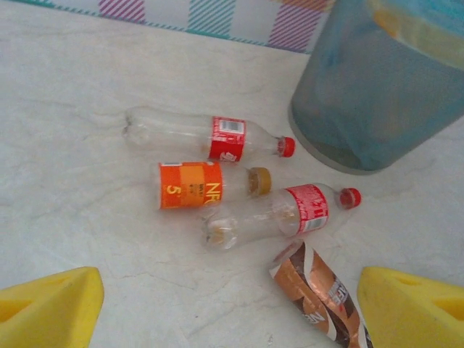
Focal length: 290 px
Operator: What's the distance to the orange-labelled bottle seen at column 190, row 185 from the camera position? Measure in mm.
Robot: 338 mm.
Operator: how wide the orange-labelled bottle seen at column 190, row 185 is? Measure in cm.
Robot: 5.1 cm.
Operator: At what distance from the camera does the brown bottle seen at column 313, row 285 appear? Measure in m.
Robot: 0.308 m.
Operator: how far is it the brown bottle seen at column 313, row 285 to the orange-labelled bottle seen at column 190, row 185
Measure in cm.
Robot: 17.7 cm.
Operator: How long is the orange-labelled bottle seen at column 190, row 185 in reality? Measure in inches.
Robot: 6.1 in.
